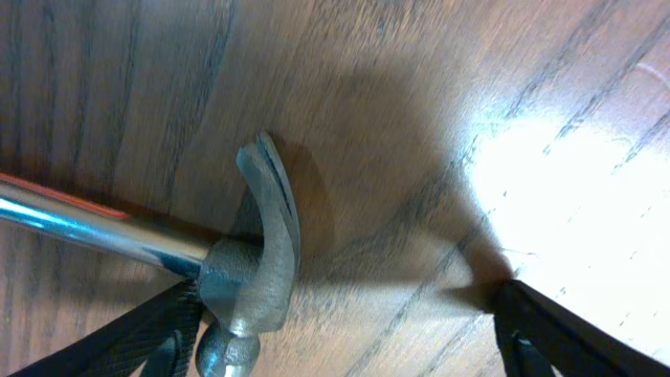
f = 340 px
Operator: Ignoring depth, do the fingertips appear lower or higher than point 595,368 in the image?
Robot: Higher.
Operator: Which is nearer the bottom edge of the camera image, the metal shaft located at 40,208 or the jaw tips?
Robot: The jaw tips.
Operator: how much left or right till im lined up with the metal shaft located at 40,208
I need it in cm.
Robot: Left 6.7 centimeters.
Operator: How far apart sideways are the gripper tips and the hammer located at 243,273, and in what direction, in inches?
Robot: Left 0.8 inches.
